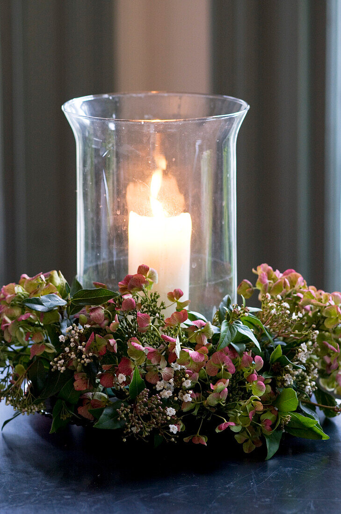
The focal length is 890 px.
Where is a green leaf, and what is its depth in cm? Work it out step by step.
Pixel: (93, 296)
Edge pixels: (71, 299), (119, 293)
Apparent size = sqrt((119 - 71)^2 + (299 - 293)^2) = 48 px
True size: about 4.7 cm
Depth = focal length * true size / apparent size = 890 * 4.7 / 48 = 87.1 cm
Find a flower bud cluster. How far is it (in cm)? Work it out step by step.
Pixel: (146, 416)
Edge pixels: (118, 417), (175, 414)
Apparent size = sqrt((175 - 118)^2 + (417 - 414)^2) = 57 px
True size: about 5.3 cm
Depth = focal length * true size / apparent size = 890 * 5.3 / 57 = 82.8 cm
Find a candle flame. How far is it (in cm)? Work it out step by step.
Pixel: (157, 187)
Edge pixels: (155, 216), (159, 155)
Apparent size = sqrt((159 - 155)^2 + (216 - 155)^2) = 61 px
True size: about 6.5 cm
Depth = focal length * true size / apparent size = 890 * 6.5 / 61 = 94.8 cm
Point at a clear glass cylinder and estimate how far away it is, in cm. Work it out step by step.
Pixel: (158, 190)
Edge pixels: (138, 93), (192, 309)
Apparent size = sqrt((192 - 138)^2 + (309 - 93)^2) = 223 px
True size: about 24.1 cm
Depth = focal length * true size / apparent size = 890 * 24.1 / 223 = 96.2 cm
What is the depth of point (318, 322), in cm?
93.8
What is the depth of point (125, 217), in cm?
95.9
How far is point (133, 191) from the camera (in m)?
0.959
